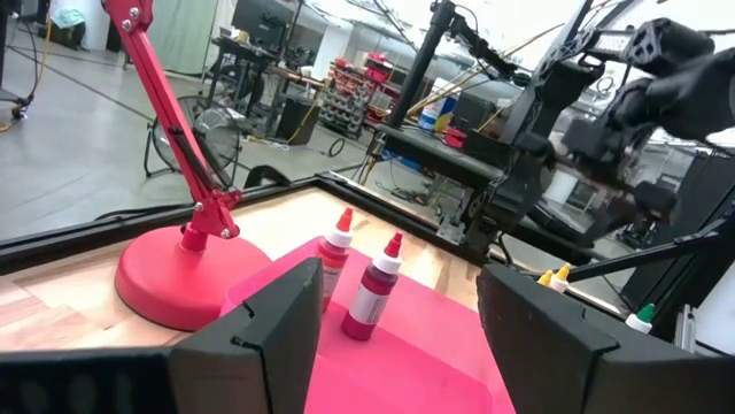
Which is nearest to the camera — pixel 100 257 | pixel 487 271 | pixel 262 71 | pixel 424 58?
pixel 487 271

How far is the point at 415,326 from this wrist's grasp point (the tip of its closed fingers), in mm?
335

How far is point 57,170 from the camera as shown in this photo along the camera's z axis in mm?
2011

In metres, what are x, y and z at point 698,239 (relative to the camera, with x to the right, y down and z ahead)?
(0.571, 0.050, 0.639)

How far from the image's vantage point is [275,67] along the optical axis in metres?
3.577

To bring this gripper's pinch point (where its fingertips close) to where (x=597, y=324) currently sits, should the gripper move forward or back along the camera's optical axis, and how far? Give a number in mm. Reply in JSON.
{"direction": "back", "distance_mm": 41}

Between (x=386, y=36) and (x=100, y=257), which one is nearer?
(x=100, y=257)

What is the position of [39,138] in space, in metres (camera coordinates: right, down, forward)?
(-2.020, -0.443, 2.244)

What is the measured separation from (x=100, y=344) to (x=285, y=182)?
19.79 inches

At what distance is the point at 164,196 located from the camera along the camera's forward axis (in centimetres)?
218.3

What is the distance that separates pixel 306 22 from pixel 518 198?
13.133 ft

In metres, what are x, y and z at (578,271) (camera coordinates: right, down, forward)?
(0.390, 0.114, 0.694)

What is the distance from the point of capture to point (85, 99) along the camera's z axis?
3101mm

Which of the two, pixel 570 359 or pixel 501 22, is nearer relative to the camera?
pixel 570 359

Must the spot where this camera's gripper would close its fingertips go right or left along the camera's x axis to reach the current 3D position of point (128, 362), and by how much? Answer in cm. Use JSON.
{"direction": "left", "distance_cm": 3.3}

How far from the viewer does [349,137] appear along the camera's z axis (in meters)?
4.197

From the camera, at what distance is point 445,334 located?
416 mm

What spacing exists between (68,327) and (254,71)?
3678 mm

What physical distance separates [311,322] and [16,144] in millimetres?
2867

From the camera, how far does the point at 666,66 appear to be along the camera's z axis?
394 mm

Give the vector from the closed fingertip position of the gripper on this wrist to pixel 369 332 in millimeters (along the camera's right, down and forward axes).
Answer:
(-12, 113, 294)

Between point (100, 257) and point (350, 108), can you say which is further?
point (350, 108)

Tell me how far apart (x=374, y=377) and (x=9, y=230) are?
185.6cm

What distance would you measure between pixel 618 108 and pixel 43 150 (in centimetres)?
280.4

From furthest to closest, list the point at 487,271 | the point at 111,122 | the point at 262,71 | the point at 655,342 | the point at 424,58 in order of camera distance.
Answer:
the point at 262,71 > the point at 111,122 > the point at 424,58 > the point at 487,271 > the point at 655,342

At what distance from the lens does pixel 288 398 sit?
7.4cm

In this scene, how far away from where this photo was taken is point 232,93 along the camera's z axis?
359.4 cm
